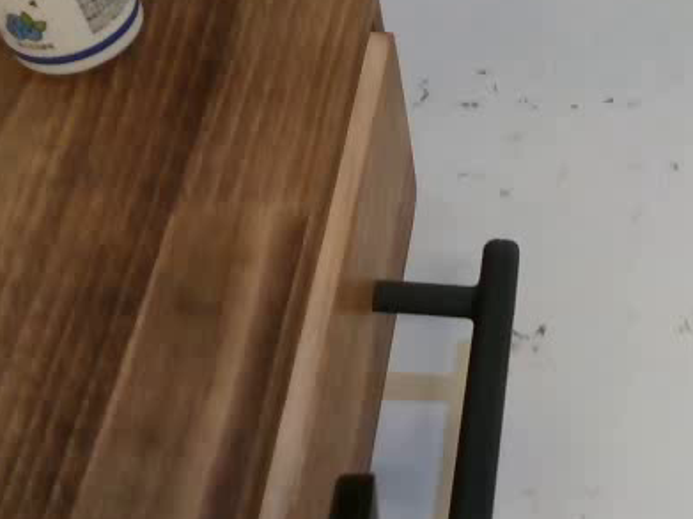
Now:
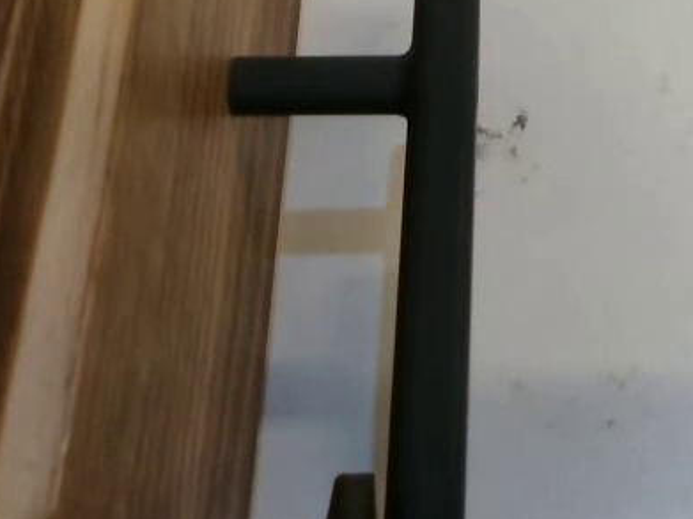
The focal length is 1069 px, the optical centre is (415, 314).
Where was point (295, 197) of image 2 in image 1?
[394, 365]
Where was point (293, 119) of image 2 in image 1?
[397, 317]
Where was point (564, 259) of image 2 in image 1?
[562, 417]
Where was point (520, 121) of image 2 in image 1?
[541, 330]
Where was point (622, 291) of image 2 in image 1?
[597, 439]
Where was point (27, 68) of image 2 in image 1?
[301, 282]
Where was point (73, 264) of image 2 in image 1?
[313, 375]
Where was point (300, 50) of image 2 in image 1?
[405, 276]
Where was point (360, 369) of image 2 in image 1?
[429, 474]
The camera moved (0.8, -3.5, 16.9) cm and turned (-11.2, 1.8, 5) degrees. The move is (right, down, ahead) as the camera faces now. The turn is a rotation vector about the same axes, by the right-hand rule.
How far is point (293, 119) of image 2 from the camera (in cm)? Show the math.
Same point in image 1: (397, 317)
Lens distortion: small
Without the rotation = (397, 317) rotated by (11.2, -1.8, -5) degrees = (354, 109)
Shift in x = 354 - 293 = 61 px
Pixels from centre = 354 - 415 = -61 px
Depth = (focal length × move right - pixels from centre × move ahead) / shift = (1069 × 0.8 - (-61) × 16.9) / 61 = (855.2 - (-1030.9)) / 61 = 1886.1 / 61 = 30.9 cm
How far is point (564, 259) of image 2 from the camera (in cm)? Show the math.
Same point in image 1: (562, 417)
Lens distortion: small
Without the rotation = (562, 417) rotated by (11.2, -1.8, -5) degrees = (527, 196)
Shift in y = 196 - 259 = -63 px
Pixels from centre = 196 - 314 = -118 px
Depth = (focal length × move down - pixels from centre × move ahead) / shift = (1069 × (-3.5) - (-118) × 16.9) / (-63) = (-3741.5 - (-1994.2)) / (-63) = -1747.3 / (-63) = 27.7 cm
